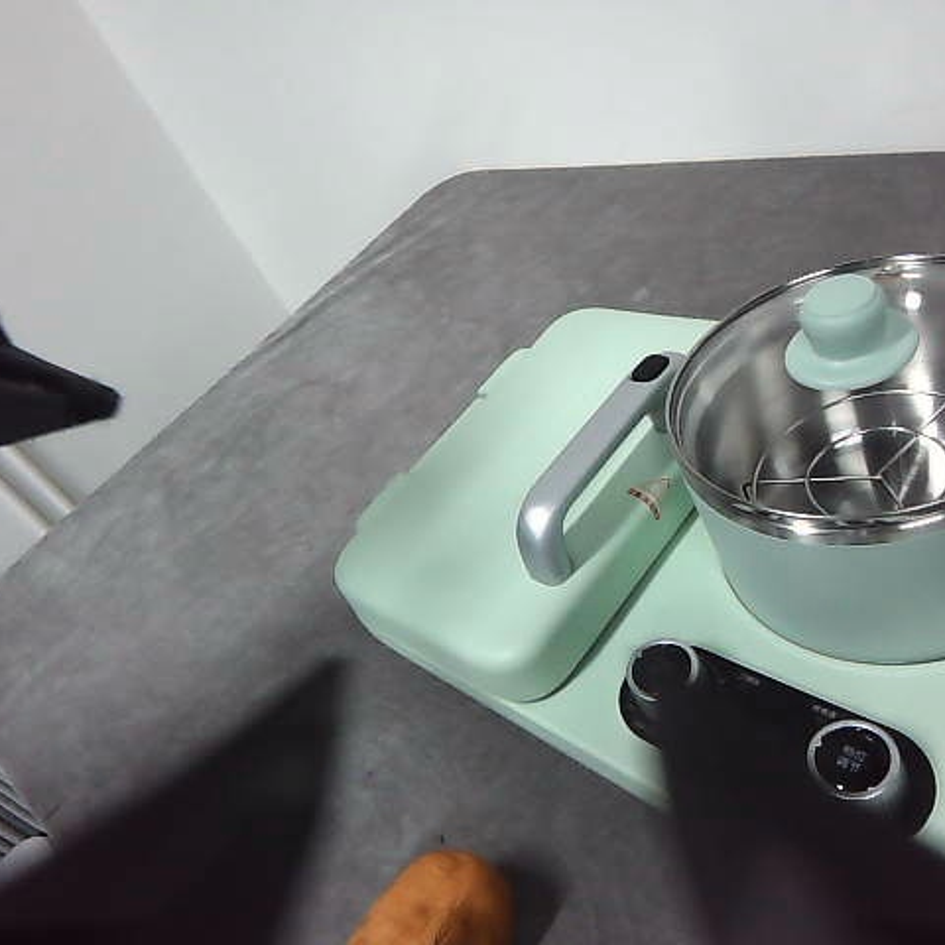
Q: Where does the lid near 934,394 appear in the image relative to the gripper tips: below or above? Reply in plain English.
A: In the image, the lid near 934,394 is above the gripper tips.
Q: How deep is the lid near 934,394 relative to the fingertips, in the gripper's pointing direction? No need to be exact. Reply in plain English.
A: Ignoring sideways offset, the lid near 934,394 is ahead of the fingertips along the approach axis by 27 cm.
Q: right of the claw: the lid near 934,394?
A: Yes.
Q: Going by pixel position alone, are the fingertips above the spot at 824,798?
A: Yes.
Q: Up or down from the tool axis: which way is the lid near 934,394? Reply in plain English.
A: In the end effector's frame, pointing straight at the lid near 934,394 requires the gripper to move down.
